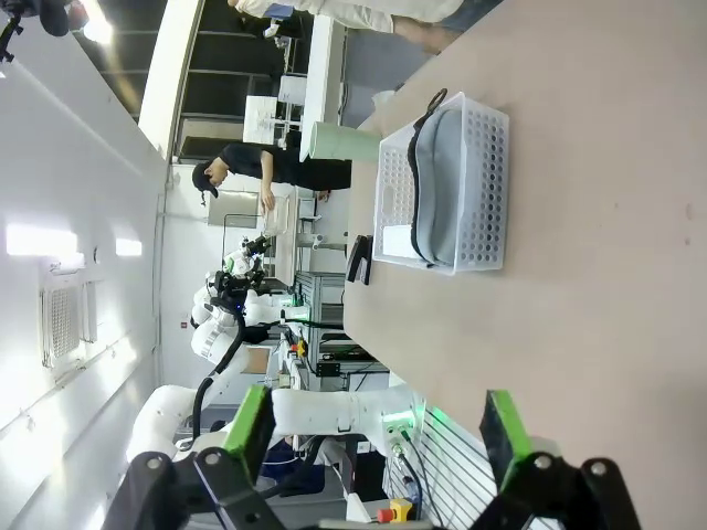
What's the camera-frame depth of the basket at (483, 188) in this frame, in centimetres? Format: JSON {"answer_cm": 43.9}
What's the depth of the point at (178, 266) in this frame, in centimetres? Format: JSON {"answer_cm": 530.0}
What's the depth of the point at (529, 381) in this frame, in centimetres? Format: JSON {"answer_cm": 39.6}
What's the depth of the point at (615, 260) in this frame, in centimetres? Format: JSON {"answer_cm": 29.2}
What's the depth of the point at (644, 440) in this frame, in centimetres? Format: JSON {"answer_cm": 24.1}
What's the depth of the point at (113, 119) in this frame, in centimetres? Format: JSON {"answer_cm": 293.5}
